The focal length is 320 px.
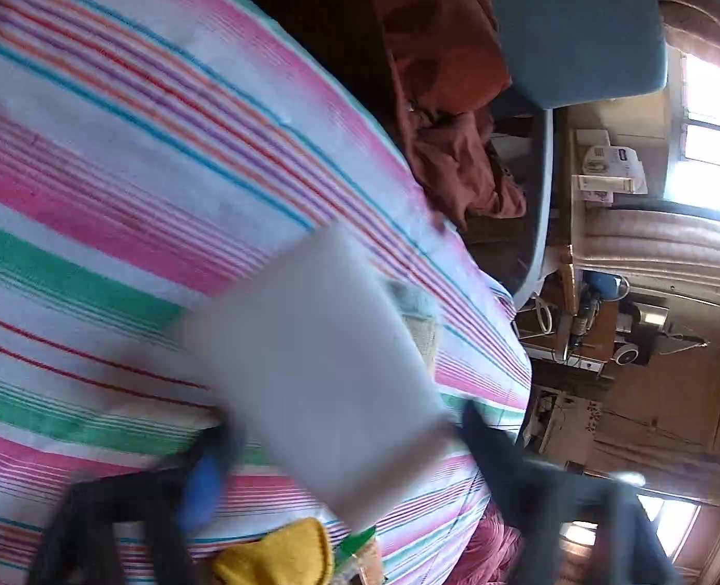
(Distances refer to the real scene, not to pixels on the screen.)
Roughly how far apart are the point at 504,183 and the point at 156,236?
0.381m

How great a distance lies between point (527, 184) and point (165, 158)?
0.587 m

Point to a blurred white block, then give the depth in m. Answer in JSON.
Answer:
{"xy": [320, 363], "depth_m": 0.086}

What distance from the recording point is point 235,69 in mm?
91

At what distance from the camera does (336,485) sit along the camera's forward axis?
0.090m

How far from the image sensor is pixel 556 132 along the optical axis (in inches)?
27.76

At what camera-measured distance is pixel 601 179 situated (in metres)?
0.718

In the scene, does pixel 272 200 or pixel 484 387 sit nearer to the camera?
pixel 272 200

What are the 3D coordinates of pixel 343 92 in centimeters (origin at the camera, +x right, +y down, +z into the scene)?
(-0.8, -10.1, 13.7)

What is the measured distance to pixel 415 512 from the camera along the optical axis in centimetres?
25.2

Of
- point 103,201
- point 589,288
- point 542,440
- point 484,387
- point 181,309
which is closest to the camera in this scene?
point 103,201

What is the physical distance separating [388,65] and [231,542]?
0.270 metres

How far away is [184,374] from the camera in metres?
0.096

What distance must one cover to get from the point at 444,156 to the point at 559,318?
156.4 centimetres

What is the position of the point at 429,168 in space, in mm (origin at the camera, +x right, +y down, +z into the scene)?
(47, -86, 204)

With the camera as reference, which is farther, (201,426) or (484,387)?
(484,387)

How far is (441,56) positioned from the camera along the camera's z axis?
177 millimetres

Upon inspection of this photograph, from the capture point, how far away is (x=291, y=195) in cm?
12.0
